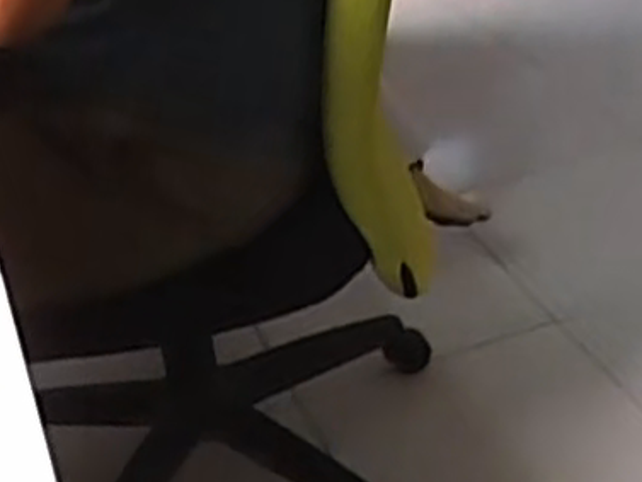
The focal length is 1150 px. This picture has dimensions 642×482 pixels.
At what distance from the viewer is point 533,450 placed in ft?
4.687

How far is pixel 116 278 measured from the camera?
1.125 metres

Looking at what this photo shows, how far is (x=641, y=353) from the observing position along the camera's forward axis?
1580mm

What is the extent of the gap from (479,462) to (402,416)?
0.107 metres

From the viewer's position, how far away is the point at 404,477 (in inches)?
54.18

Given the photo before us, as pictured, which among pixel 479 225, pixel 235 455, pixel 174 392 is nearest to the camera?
pixel 235 455

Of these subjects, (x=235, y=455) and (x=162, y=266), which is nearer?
(x=162, y=266)

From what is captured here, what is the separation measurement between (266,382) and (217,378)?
0.225 ft

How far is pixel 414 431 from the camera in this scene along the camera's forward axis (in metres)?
1.422

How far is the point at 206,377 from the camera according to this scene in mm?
1522

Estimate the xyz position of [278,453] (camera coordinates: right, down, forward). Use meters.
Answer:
(-0.050, 0.252, 1.358)

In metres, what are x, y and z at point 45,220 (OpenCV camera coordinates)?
(-0.262, -0.020, 1.080)

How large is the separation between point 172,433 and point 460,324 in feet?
1.582

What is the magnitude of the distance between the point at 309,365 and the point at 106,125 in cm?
61.0

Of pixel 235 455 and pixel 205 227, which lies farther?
pixel 235 455

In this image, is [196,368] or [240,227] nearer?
[240,227]

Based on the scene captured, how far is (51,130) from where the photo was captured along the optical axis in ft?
3.396

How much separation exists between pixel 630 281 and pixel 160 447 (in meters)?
0.818

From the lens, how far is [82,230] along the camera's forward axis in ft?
3.588

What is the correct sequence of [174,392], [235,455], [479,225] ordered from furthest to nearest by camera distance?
[479,225] > [174,392] > [235,455]

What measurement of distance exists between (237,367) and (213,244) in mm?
440

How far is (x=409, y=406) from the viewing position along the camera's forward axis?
1455mm

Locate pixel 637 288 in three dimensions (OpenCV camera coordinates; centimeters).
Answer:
(48.9, 7.7, 187.9)
